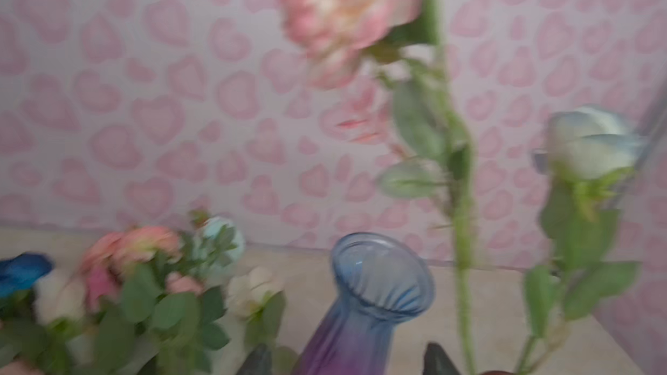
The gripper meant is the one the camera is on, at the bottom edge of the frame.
> Is the small cream bud at (253,290) positioned to the left or right of the gripper in this frame?
left
